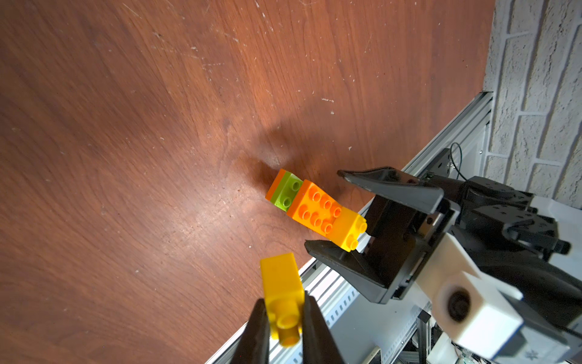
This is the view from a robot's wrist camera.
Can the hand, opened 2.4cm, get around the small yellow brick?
Yes
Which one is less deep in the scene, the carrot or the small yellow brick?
The small yellow brick
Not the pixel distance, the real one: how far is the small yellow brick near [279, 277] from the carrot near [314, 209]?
10.4cm
